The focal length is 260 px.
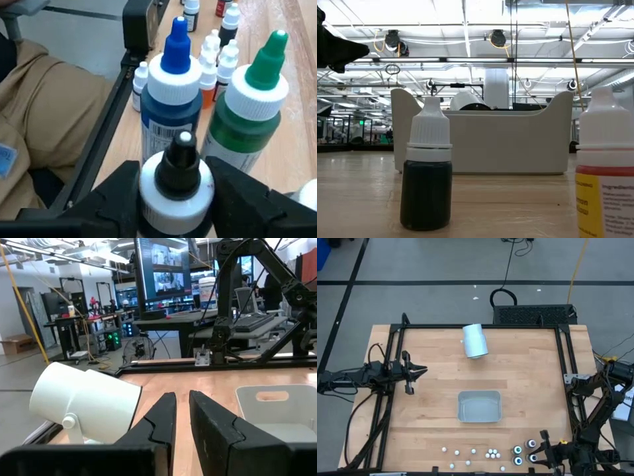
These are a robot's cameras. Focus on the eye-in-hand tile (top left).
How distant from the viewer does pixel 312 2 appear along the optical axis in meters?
0.395

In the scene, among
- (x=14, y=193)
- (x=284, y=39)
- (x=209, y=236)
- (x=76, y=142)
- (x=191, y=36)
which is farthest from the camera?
(x=76, y=142)

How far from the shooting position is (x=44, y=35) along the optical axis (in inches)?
67.86

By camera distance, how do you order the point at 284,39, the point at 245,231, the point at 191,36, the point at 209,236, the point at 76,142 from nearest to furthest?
the point at 245,231 → the point at 284,39 → the point at 209,236 → the point at 191,36 → the point at 76,142

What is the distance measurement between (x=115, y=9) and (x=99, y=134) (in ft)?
6.431

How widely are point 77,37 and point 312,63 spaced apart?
5.427 ft

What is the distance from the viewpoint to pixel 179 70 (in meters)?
0.127

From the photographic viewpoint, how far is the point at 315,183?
0.303 feet

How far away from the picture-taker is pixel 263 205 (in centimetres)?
6.7

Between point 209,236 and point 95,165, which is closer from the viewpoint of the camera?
point 209,236

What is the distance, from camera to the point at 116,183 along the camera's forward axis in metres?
0.079

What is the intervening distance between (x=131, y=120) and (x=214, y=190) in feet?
0.492

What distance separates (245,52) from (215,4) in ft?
0.379

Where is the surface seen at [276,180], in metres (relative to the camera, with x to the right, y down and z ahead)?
(0.089, 0.046, 0.201)

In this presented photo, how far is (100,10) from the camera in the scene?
1951mm

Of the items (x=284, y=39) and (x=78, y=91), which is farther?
(x=78, y=91)

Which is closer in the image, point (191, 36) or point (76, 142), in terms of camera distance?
point (191, 36)

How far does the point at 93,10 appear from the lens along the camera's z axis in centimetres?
194.9

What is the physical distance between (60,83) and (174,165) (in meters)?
0.526

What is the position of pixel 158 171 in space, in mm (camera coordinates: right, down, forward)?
(0, 17, 87)

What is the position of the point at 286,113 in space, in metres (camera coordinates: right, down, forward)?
(0.118, -0.005, 0.246)

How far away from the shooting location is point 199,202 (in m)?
0.087

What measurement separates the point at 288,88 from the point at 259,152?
5.88 inches
